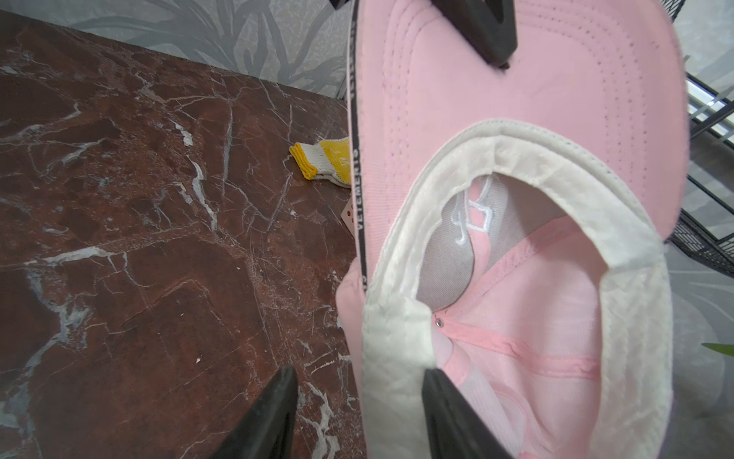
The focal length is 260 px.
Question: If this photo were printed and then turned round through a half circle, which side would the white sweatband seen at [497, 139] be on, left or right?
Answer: left

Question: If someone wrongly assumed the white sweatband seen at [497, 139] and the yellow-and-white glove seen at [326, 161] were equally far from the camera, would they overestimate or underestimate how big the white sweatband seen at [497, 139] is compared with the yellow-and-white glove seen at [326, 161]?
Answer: overestimate

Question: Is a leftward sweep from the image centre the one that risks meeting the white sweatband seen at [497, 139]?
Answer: no

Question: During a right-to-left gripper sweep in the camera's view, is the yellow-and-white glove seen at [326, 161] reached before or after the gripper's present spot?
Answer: after

